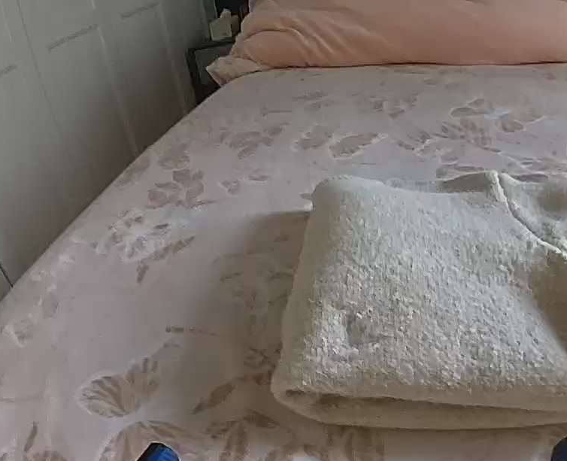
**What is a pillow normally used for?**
A pillow is normally used to support the head while a person rests or sleeps.

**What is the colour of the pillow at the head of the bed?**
Peach pink.

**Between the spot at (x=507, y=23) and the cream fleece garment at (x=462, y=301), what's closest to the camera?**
the cream fleece garment

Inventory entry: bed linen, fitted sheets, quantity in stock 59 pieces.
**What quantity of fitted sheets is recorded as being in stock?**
The recorded quantity of fitted sheets in stock is 59 pieces.

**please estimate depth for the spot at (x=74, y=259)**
21 inches

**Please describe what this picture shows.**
The picture shows a folded, cream-coloured, fuzzy garment lying on a bed with a pale pink patterned cover, with a pillow at the far end and white panelled doors to the left.

